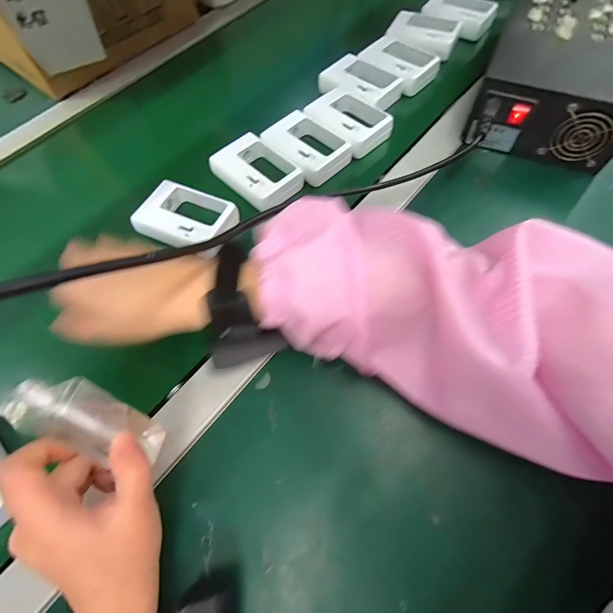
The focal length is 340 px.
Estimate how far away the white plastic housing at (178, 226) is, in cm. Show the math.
Edge pixels: (130, 222), (239, 213)
Physical span ≈ 11.9 cm
Apparent span = √((239 − 130)² + (222 − 213)²) = 109 px
Depth = focal length × physical span / apparent span = 340 × 11.9 / 109 = 37.1 cm
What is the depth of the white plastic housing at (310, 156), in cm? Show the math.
Edge pixels: (280, 119), (337, 172)
Physical span ≈ 9.3 cm
Apparent span = √((337 − 280)² + (172 − 119)²) = 78 px
Depth = focal length × physical span / apparent span = 340 × 9.3 / 78 = 40.5 cm
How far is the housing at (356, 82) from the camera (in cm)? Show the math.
Edge pixels: (319, 73), (401, 96)
Physical span ≈ 11.3 cm
Apparent span = √((401 − 319)² + (96 − 73)²) = 85 px
Depth = focal length × physical span / apparent span = 340 × 11.3 / 85 = 45.2 cm
